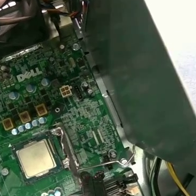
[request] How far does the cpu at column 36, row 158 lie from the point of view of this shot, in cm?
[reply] 21.2 cm
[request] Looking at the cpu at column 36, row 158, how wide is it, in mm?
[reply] 33 mm
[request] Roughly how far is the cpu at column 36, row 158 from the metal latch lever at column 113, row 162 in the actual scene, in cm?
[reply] 8.0 cm
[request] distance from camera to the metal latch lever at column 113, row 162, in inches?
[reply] 8.6 in
